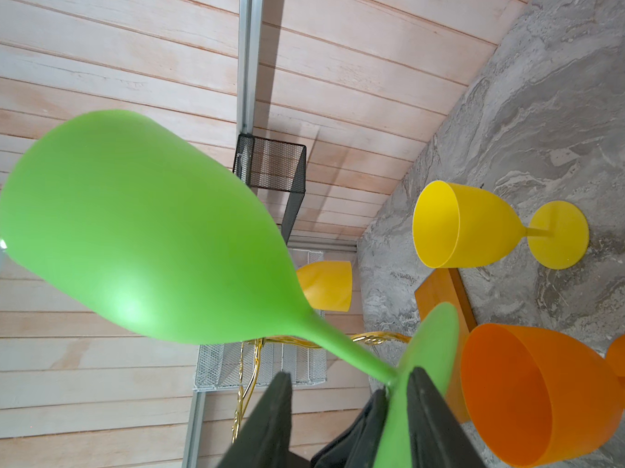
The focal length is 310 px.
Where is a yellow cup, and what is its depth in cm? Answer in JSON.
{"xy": [468, 229], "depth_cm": 28.2}
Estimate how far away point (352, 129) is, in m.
0.667
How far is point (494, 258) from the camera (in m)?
0.312
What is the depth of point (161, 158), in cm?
10.5
